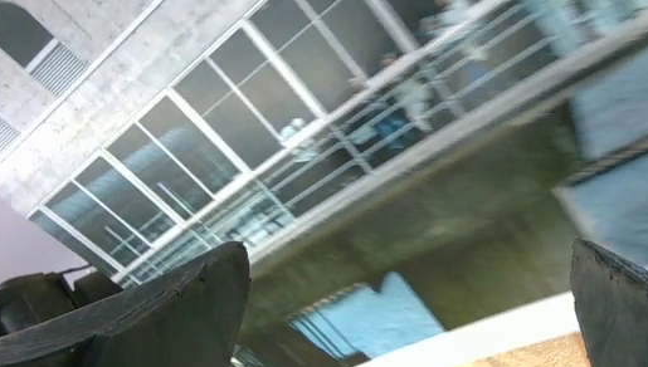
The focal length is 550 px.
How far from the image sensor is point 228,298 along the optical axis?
0.14 meters

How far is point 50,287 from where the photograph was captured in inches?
21.97

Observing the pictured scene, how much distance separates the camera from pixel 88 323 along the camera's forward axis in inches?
3.67

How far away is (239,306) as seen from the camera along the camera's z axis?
14.5 centimetres

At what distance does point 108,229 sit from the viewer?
220 mm

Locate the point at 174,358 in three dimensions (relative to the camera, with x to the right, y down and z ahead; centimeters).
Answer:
(-2.7, 3.2, 10.8)

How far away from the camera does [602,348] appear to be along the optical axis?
0.375 feet

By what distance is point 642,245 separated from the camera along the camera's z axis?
0.494 feet

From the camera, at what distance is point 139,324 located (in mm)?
95

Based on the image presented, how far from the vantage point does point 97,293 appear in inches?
22.20
